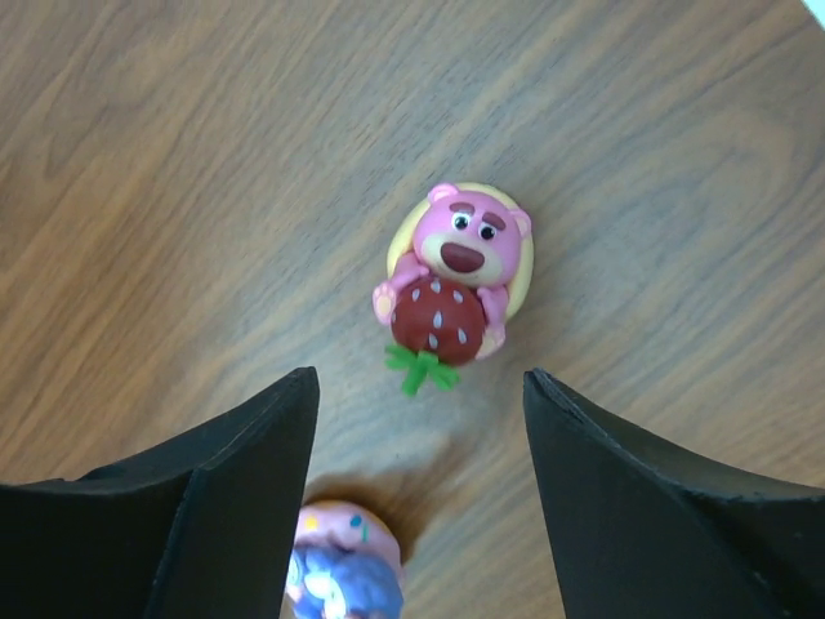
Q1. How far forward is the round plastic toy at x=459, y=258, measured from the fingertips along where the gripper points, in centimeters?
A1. approximately 3.5cm

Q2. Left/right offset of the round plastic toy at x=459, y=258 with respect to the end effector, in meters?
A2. right: 0.013m

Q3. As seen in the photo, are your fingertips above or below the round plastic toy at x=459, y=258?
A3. below

